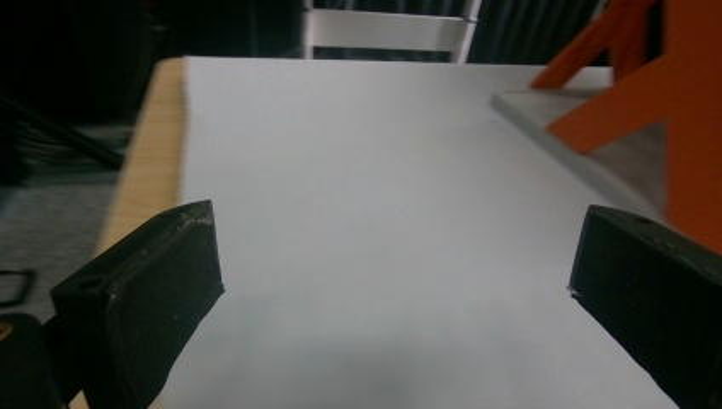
**Question:** Figure out whether the spot at pixel (414, 384) or the spot at pixel (412, 276) is nearer the camera.
**Answer:** The spot at pixel (414, 384)

**Question:** What distance is there between the spot at pixel (229, 162) and the spot at pixel (412, 276)?
**Answer:** ~132 mm

**Question:** Answer this for the image: the spot at pixel (101, 210) closer to the camera than the spot at pixel (239, 89)?
**Answer:** No

**Question:** the depth at the spot at pixel (229, 162)?
**Answer:** ~226 mm

**Question:** How far apart are the spot at pixel (414, 384) and the spot at pixel (482, 374) in real space, point to point?
**Answer:** ~27 mm

